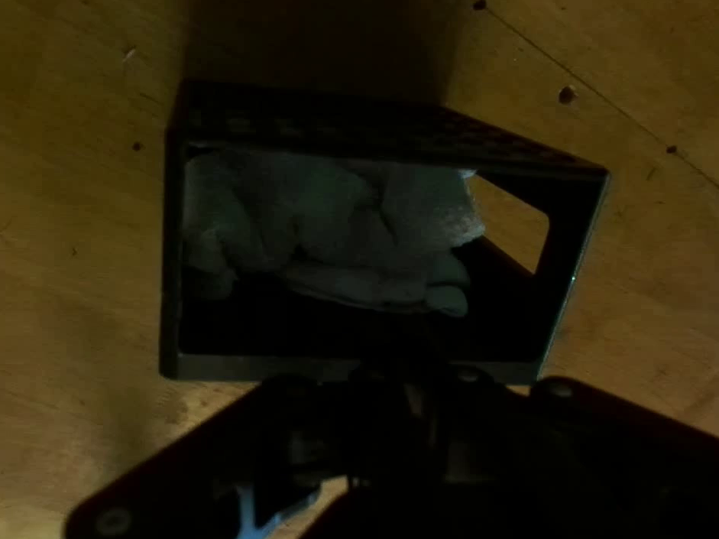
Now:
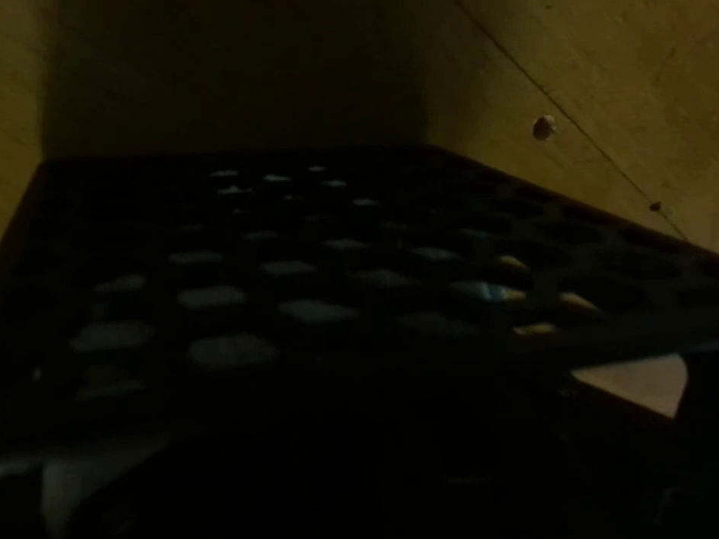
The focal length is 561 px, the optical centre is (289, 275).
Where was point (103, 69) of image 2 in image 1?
[261, 82]
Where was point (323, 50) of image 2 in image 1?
[399, 56]
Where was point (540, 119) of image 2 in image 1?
[564, 88]
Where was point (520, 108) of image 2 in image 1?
[547, 82]
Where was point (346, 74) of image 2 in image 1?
[415, 70]
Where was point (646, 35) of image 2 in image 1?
[647, 19]
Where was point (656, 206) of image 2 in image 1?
[672, 149]
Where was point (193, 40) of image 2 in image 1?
[315, 58]
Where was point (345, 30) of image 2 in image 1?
[414, 41]
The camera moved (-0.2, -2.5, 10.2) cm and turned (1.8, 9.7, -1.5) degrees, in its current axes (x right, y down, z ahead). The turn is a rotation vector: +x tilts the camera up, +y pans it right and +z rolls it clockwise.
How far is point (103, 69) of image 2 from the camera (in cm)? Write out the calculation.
Same point in image 1: (261, 82)
Lens distortion: small
With the camera's turn undone = (261, 82) rotated by (-1.8, -9.7, 1.5) degrees = (170, 96)
Shift in x = 170 - 103 = 67 px
Pixels from centre = 170 - 289 = -119 px
Depth = (focal length * move right - pixels from centre * move ahead) / shift = (561 * (-0.2) - (-119) * 10.2) / 67 = (-112.2 - (-1213.8)) / 67 = 1101.6 / 67 = 16.4 cm
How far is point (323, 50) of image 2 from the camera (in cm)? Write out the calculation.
Same point in image 1: (399, 56)
Lens distortion: small
With the camera's turn undone = (399, 56) rotated by (-1.8, -9.7, 1.5) degrees = (307, 82)
Shift in y = 82 - 50 = 32 px
Pixels from centre = 82 - 275 = -193 px
Depth = (focal length * move down - pixels from centre * move ahead) / shift = (561 * (-2.5) - (-193) * 10.2) / 32 = (-1402.5 - (-1968.6)) / 32 = 566.1 / 32 = 17.7 cm
